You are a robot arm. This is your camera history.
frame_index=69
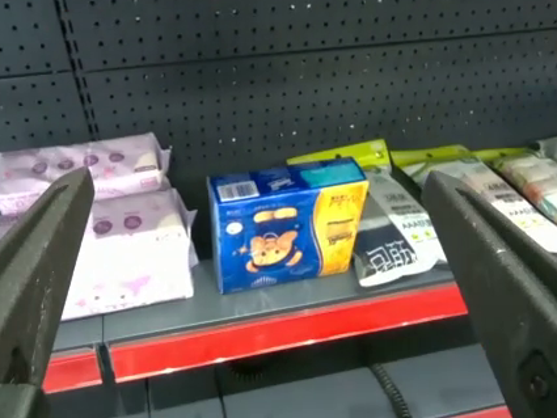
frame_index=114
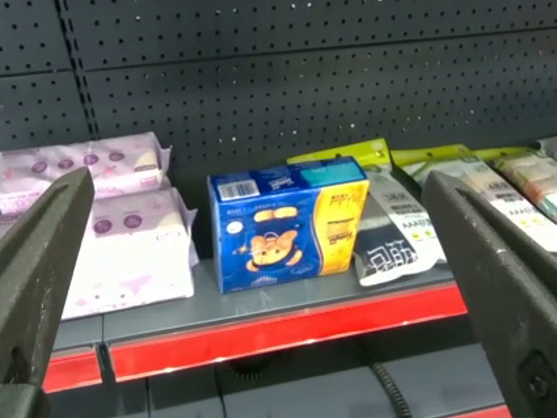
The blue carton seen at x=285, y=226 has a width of 0.160 m.
